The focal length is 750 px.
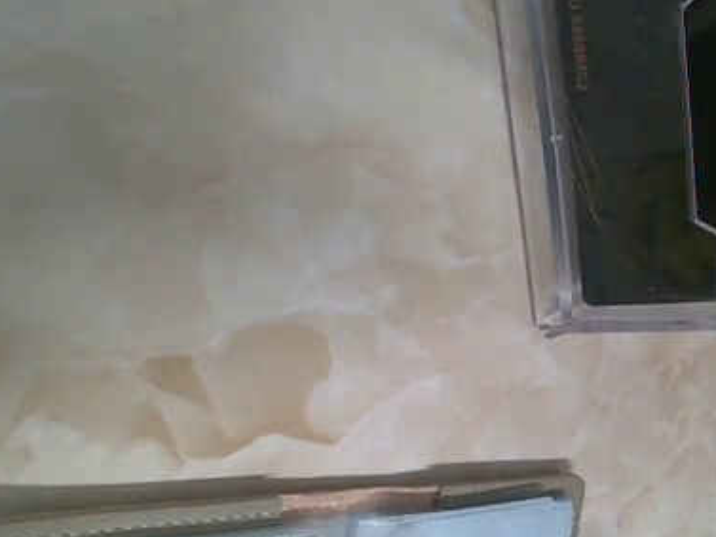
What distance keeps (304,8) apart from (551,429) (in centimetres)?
12.8

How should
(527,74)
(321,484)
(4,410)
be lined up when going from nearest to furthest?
(4,410) → (321,484) → (527,74)

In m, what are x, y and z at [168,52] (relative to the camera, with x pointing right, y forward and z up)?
(-0.033, 0.138, 0.038)

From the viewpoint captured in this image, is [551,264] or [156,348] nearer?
[156,348]

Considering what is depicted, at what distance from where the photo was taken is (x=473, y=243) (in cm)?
18.4

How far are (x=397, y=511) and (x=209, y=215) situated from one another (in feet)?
0.254

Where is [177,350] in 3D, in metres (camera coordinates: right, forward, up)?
(-0.033, 0.140, -0.015)

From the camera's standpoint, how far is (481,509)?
17.7 cm

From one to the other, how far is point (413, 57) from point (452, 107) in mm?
16

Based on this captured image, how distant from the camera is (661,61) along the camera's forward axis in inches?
6.86

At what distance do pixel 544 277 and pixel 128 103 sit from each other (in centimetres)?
11.7

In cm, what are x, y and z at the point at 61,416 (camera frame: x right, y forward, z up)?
(-5.0, 12.9, -2.5)

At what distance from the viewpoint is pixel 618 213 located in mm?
187

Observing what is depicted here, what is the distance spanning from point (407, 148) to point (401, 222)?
17 millimetres

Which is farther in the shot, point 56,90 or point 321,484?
point 321,484

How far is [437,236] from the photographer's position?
177 millimetres

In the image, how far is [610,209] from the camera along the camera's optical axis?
18.8 cm

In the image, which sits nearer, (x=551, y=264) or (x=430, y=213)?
(x=430, y=213)

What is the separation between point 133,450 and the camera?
0.136 m

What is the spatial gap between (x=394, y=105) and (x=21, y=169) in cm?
7.8

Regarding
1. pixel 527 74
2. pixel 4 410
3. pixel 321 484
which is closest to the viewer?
pixel 4 410

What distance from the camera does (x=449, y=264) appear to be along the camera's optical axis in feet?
0.590

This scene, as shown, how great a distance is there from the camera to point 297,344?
156 mm
